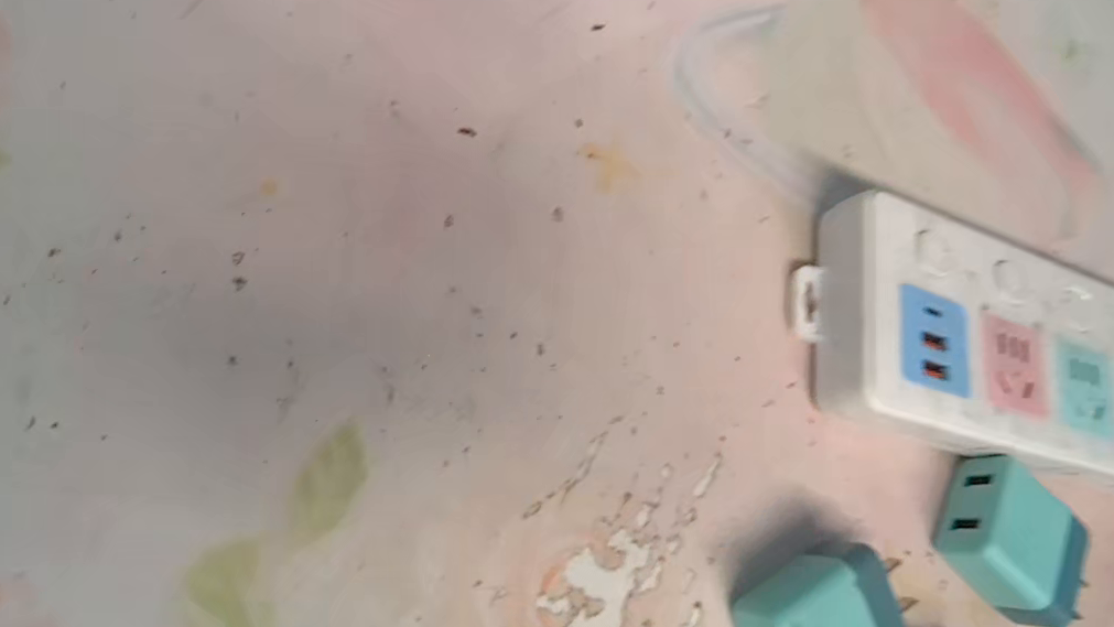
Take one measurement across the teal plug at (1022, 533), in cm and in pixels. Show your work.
Physical span: about 4.5 cm
Edges: (973, 588), (1056, 497)
Apparent span = sqrt((1056 - 973)^2 + (588 - 497)^2) = 123 px
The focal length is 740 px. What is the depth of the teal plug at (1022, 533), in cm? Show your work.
Depth = focal length * physical span / apparent span = 740 * 4.5 / 123 = 27.1 cm
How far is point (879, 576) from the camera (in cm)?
23.5
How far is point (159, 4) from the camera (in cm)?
21.6
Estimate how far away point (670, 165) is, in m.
0.280
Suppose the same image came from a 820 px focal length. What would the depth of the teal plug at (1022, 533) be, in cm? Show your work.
Depth = focal length * physical span / apparent span = 820 * 4.5 / 123 = 30.0 cm
